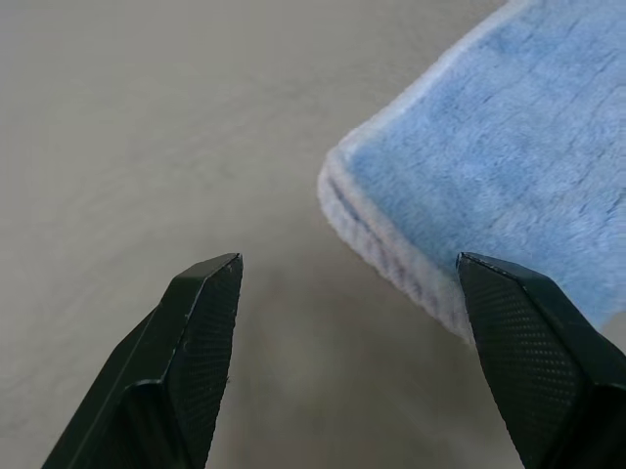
pixel [579, 33] range from camera (centimeters) = 14
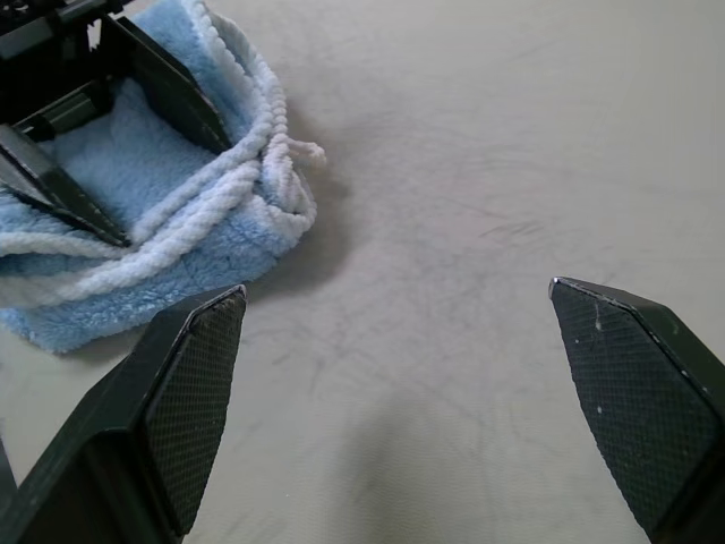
pixel [433, 358] range from camera (centimeters) = 15
